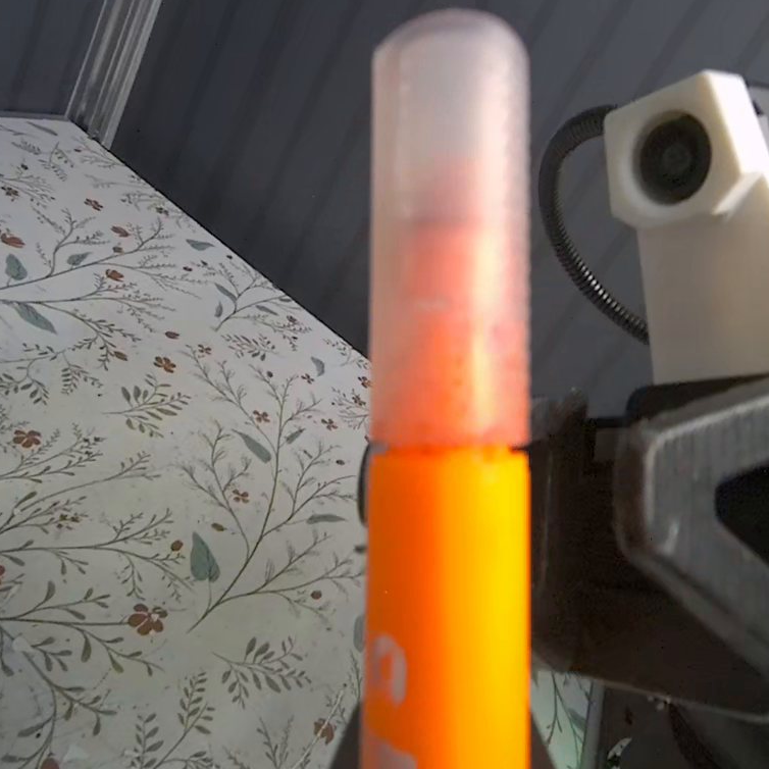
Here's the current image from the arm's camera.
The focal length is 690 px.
- max dimension of the translucent pen cap located at (465, 406) (millimetres): 38
- the translucent pen cap located at (465, 406) ↔ the orange pen located at (445, 720) distance (millimetres): 24
- the translucent pen cap located at (465, 406) grasp width (millimetres): 15
